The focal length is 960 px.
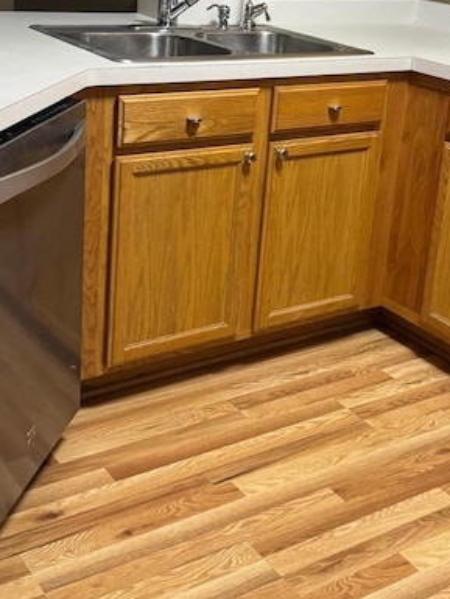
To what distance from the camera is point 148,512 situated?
2.16m

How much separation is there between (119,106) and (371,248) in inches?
38.9

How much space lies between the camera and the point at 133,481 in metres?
2.26

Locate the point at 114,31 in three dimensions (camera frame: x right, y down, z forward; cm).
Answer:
(-31, -74, 261)

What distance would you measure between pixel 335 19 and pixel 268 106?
35.1 inches

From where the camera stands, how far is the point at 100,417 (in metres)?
2.52

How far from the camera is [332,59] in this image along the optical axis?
8.16 ft

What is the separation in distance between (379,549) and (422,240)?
3.33 ft

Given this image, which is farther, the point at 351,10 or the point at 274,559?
the point at 351,10

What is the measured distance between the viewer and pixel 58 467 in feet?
7.55

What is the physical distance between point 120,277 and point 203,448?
1.51 ft

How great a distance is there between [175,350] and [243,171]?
0.51 m

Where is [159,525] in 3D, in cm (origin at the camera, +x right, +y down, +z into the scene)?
(-14, 47, 212)

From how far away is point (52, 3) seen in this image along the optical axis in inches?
141

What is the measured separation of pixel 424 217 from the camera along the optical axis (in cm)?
277

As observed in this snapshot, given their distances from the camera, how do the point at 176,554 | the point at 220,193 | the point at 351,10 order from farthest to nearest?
the point at 351,10 → the point at 220,193 → the point at 176,554

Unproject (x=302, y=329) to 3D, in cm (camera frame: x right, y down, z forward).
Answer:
(24, 9, 293)

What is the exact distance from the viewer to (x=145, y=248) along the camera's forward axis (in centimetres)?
240

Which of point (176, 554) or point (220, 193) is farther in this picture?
point (220, 193)

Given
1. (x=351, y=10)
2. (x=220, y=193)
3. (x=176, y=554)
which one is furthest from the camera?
(x=351, y=10)

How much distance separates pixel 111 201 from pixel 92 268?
0.56ft

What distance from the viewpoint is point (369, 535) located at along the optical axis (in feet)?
6.97

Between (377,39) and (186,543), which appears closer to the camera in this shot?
(186,543)
